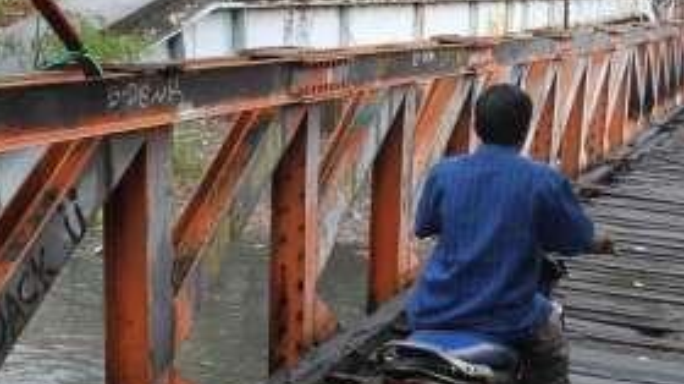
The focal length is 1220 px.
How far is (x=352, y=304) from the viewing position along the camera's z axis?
46.7ft

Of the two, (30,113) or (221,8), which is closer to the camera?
(30,113)

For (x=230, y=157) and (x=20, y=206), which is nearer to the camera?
(x=20, y=206)

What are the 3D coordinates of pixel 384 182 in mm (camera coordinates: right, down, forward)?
(273, -60, 7830)

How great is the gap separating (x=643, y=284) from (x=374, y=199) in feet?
8.05

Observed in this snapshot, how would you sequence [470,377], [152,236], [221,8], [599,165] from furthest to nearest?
1. [599,165]
2. [221,8]
3. [152,236]
4. [470,377]

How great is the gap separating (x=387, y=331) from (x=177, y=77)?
2.56m

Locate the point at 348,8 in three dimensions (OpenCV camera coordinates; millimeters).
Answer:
(71, -2068, 14073)

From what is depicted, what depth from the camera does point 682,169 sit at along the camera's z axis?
1476 centimetres

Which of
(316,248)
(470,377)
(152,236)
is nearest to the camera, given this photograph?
(470,377)

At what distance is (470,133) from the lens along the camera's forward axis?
930cm

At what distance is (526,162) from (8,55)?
4.10 m

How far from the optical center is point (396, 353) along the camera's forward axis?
4.13 m

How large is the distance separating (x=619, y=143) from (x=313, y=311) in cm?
1013

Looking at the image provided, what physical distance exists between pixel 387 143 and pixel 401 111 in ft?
0.81

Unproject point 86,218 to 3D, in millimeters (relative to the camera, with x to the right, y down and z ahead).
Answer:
(-953, 102, 4587)

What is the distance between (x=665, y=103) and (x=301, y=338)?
15145mm

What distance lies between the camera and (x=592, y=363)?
7.16 meters

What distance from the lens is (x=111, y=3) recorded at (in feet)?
34.5

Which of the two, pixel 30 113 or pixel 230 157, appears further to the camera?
pixel 230 157

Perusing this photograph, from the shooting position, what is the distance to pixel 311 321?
6582 mm

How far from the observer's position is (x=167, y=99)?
4955mm

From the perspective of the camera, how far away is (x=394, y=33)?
50.3ft
